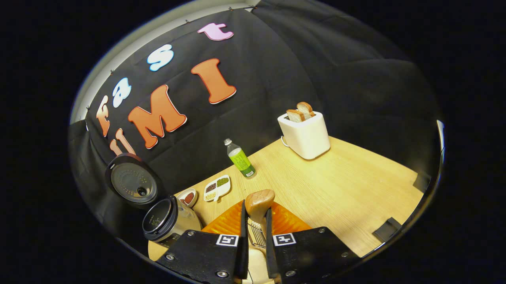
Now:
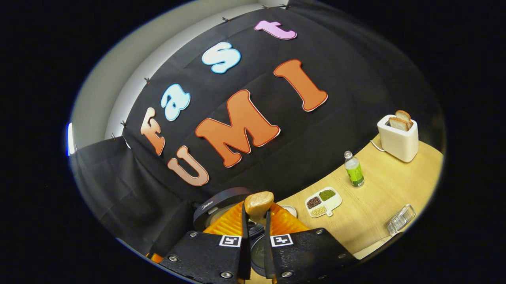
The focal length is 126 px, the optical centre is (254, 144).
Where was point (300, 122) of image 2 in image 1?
[206, 112]
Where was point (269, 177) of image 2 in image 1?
[179, 160]
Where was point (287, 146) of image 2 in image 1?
[191, 134]
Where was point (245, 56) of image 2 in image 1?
[176, 57]
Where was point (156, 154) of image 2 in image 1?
[103, 136]
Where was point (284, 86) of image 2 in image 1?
[197, 82]
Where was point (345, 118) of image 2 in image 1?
[252, 111]
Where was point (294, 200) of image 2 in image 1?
[201, 184]
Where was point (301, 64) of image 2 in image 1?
[218, 63]
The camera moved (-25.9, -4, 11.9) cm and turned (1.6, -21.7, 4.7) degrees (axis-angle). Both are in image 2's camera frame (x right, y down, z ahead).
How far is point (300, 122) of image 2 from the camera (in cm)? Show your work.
In image 1: (206, 112)
Lens distortion: too large to triangulate
Depth ≈ 57.2 cm
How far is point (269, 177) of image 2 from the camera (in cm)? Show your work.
In image 1: (179, 160)
Lens distortion: too large to triangulate
Depth ≈ 67.5 cm
